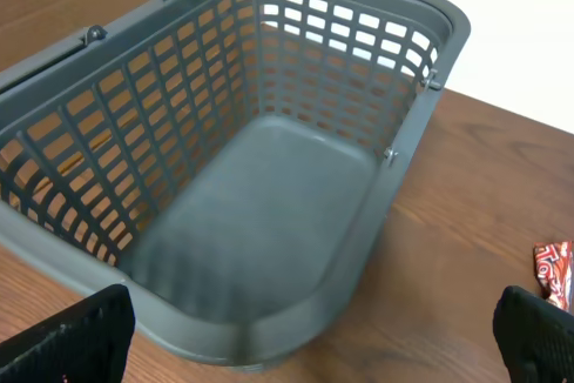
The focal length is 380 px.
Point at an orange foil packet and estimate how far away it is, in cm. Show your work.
Location: (552, 254)
Edge pixels: (537, 276), (572, 276)
Size in the image = 572 − 537 = 35 px
Actual size ≈ 4.3 cm
Distance = focal length × actual size / size in the image = 380 × 4.3 / 35 = 46.7 cm
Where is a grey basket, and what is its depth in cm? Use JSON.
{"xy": [193, 142], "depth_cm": 51.5}
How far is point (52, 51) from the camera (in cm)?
31.5
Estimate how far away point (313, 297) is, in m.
0.194
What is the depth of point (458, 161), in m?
0.640
